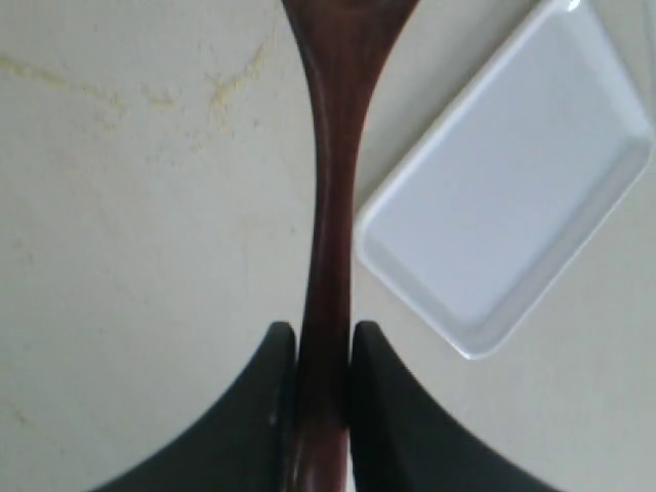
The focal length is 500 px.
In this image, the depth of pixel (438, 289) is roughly 393mm.
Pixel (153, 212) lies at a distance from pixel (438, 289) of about 221mm.
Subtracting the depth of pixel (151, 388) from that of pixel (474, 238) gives 82mm.
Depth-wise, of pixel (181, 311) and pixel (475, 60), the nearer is pixel (181, 311).
